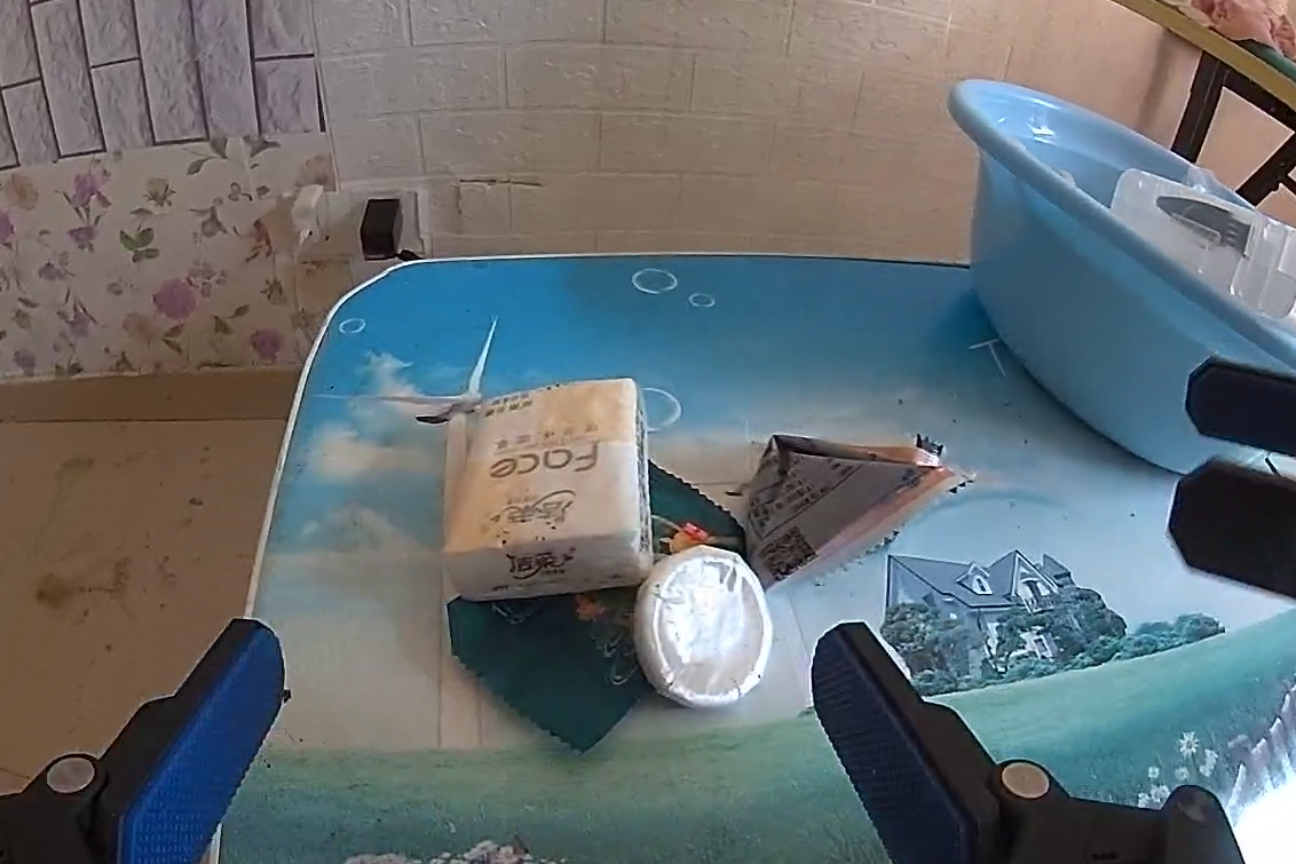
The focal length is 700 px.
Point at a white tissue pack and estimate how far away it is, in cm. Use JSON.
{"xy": [550, 490], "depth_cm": 16.6}
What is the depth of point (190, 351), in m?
0.910
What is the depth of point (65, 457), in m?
0.935
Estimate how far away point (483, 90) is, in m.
0.671
